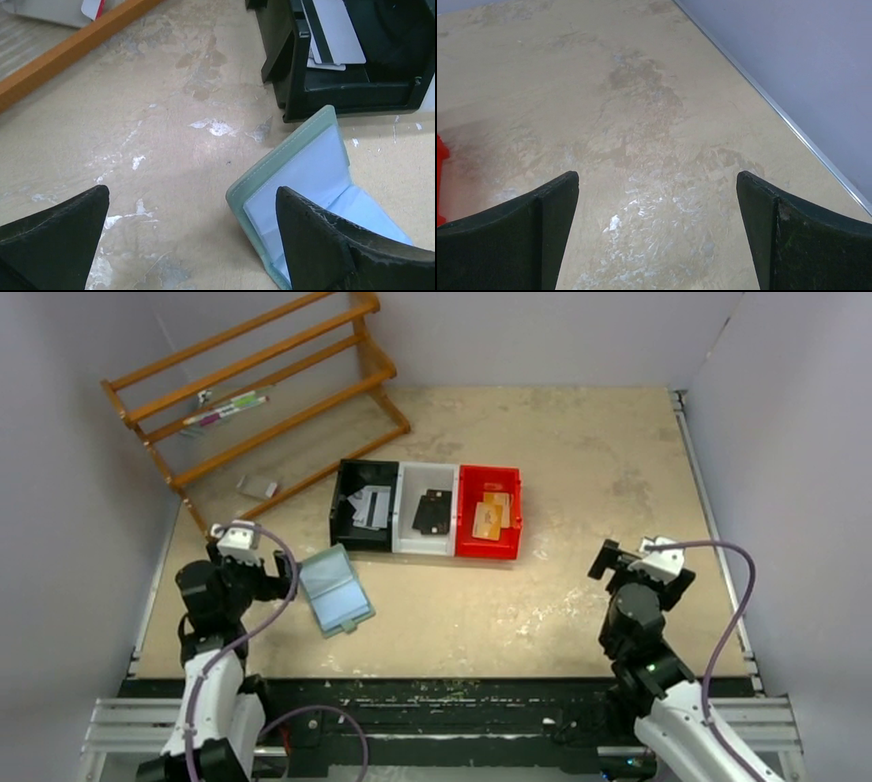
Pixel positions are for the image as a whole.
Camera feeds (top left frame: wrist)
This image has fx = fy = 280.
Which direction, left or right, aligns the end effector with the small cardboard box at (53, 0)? Left
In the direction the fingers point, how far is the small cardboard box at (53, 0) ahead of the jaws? ~7.4 in
